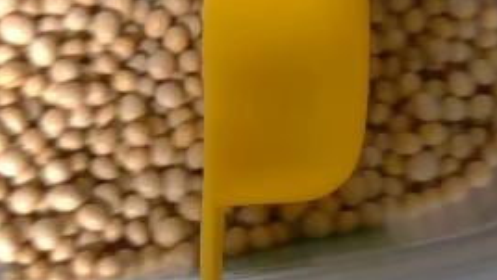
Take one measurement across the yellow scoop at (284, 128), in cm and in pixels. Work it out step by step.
Physical span ~ 2.9 cm
Edges: (205, 128), (363, 129)
Apparent span = sqrt((363 - 205)**2 + (129 - 128)**2) = 158 px
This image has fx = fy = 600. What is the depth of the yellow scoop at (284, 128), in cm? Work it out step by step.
Distance = focal length * physical span / apparent span = 600 * 2.9 / 158 = 11.0 cm
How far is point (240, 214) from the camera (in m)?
0.14
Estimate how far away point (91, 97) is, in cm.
14.2
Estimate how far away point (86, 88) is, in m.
0.14
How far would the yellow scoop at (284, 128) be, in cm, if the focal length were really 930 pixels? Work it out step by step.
Distance = focal length * physical span / apparent span = 930 * 2.9 / 158 = 17.1 cm
